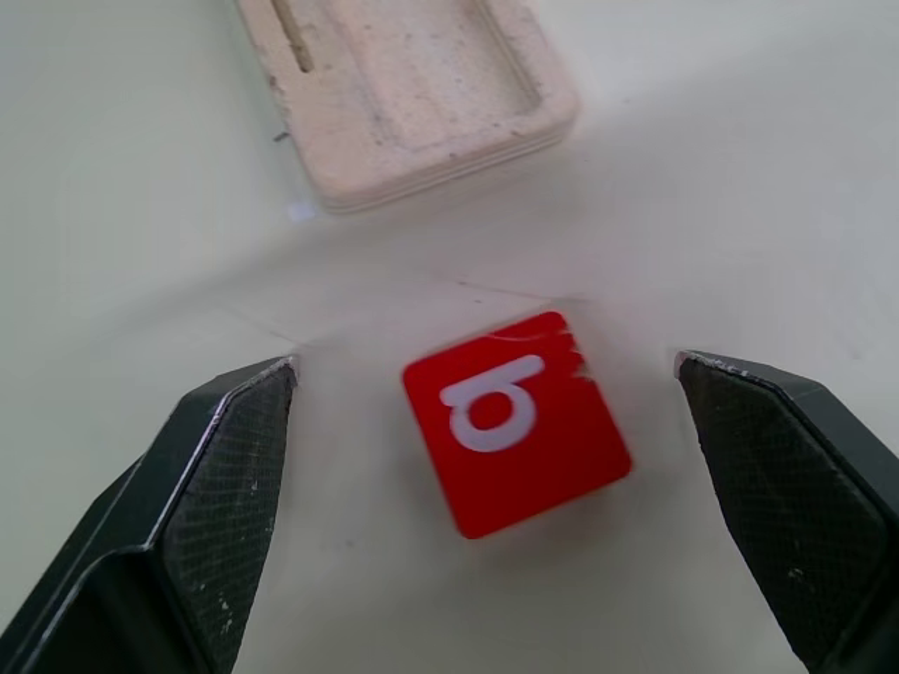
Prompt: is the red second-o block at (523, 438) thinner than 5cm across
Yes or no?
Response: yes

